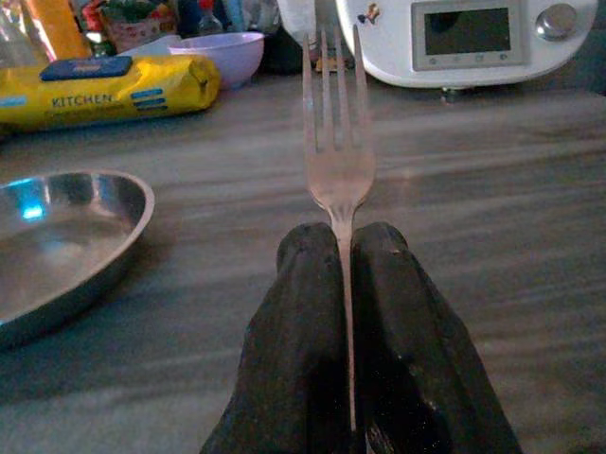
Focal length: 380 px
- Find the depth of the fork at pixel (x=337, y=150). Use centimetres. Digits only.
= 12.8
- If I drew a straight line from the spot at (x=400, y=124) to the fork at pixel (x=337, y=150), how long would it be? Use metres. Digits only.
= 0.302
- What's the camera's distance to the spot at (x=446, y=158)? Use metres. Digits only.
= 0.324
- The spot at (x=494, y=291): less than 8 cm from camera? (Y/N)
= N
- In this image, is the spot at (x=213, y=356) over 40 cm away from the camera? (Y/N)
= N
